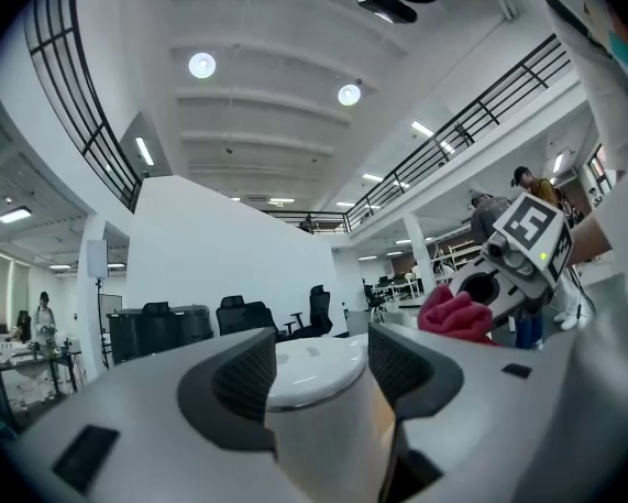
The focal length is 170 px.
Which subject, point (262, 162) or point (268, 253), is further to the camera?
point (262, 162)

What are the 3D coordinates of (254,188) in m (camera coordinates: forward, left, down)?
(7.237, 2.785, -2.900)

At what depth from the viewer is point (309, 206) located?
8.95 metres

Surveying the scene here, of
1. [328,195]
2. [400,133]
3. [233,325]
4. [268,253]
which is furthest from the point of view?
[328,195]

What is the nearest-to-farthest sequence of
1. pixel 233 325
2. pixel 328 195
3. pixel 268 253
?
1. pixel 233 325
2. pixel 268 253
3. pixel 328 195

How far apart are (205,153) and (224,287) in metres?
5.22

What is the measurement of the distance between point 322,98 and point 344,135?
69.59 inches

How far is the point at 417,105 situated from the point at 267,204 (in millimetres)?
7253

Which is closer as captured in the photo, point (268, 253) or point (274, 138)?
point (268, 253)

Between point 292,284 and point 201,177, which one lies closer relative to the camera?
point 292,284

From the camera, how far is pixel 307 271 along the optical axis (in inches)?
132.64

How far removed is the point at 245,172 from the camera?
6122 millimetres

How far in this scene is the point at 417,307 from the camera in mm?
1311

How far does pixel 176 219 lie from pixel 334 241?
459.7 cm

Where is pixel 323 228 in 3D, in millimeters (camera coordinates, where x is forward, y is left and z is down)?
(6110, -364, -859)

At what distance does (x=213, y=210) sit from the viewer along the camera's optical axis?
9.459 ft

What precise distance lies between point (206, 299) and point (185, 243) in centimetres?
104.2

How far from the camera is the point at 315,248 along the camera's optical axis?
362.0 cm

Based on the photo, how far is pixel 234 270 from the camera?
2.76 metres

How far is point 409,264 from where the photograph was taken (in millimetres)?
7393

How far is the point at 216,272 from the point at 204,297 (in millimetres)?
464

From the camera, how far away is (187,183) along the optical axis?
2.79m

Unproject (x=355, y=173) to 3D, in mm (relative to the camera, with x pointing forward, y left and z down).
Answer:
(5893, -1595, -3016)
